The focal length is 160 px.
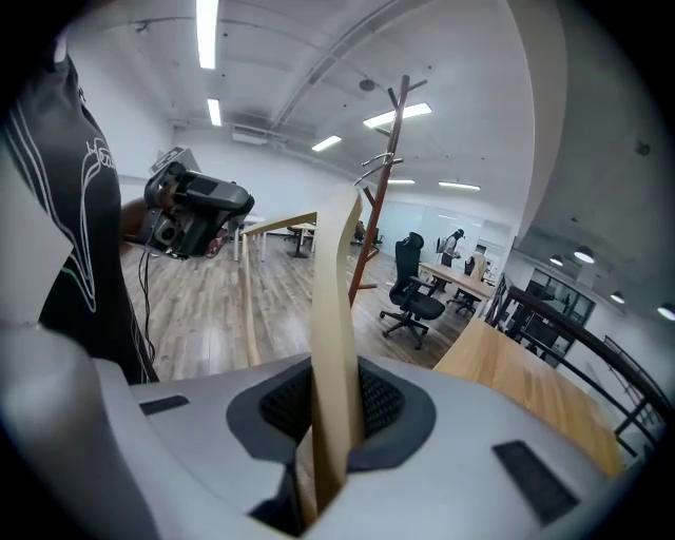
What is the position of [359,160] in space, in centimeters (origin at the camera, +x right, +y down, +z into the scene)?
(79.2, -402.0, 503.5)

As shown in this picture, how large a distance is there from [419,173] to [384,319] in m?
5.447

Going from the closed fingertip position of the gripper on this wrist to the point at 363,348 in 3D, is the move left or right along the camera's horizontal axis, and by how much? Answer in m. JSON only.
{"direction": "right", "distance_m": 0.244}

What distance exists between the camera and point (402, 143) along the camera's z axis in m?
3.476

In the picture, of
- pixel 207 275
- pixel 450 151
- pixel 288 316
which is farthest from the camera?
pixel 450 151

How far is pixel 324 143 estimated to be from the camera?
3.166m

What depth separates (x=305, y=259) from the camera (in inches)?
135.01

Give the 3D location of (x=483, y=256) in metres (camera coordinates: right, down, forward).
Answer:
(2.827, -0.298, 2.433)

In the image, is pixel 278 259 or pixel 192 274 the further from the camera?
pixel 278 259

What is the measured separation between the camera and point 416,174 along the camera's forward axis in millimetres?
4791

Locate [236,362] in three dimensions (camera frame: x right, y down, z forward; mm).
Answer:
(-704, 633, 923)

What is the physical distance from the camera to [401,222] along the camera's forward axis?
580.2cm

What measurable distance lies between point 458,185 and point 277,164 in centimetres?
514.8

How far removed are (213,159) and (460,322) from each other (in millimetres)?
6647

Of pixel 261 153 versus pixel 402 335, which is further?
pixel 261 153

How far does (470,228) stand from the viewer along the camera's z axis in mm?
3931

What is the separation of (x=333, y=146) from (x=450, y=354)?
229.84 inches

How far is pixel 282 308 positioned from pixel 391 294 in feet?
3.922

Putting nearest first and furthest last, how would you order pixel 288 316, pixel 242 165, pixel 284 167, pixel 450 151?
pixel 288 316, pixel 450 151, pixel 242 165, pixel 284 167

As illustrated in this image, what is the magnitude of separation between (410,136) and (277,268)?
436.6 cm

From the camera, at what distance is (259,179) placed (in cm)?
393.9

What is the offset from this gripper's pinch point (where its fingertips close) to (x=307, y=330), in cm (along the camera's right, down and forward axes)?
(-27.1, 49.4, 132.1)

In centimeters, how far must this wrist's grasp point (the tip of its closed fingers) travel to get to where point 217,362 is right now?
126.0

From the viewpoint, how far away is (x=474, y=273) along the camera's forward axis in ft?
8.304

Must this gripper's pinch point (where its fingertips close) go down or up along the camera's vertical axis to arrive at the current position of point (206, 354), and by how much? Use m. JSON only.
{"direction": "down", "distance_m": 0.543}

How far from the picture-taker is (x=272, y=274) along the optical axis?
238.2cm
